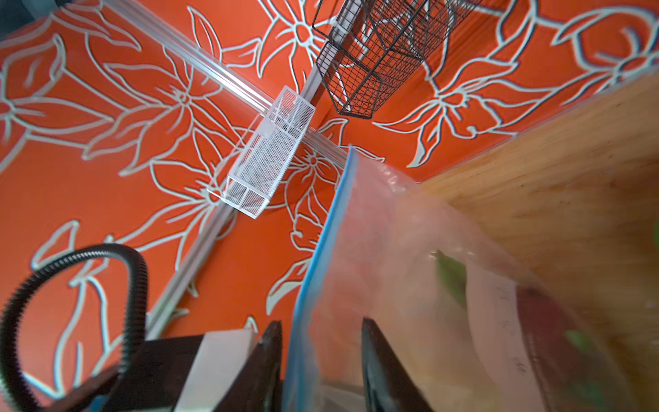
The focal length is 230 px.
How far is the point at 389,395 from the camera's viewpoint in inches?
2.37

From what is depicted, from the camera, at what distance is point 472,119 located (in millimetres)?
496

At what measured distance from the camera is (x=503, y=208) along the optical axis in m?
0.406

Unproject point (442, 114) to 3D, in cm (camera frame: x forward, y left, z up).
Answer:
(51.5, -26.9, 18.0)

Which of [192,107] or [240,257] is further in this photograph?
[192,107]

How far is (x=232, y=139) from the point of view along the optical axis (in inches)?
23.27

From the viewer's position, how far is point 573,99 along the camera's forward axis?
39.6 cm

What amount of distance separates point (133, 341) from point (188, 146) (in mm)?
523

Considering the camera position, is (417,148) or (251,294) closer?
(251,294)

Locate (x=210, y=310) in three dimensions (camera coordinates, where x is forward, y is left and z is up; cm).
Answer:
(47.1, 22.9, -20.8)

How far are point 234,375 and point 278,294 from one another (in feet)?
1.544

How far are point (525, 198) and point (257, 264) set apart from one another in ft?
1.751

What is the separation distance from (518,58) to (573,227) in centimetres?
27.1

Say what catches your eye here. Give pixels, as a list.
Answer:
- zip-top bag [392, 256]
- smooth blue strip [319, 250]

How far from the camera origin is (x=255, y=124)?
0.632 m

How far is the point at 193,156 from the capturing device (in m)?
0.538

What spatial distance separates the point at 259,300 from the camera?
1.700ft
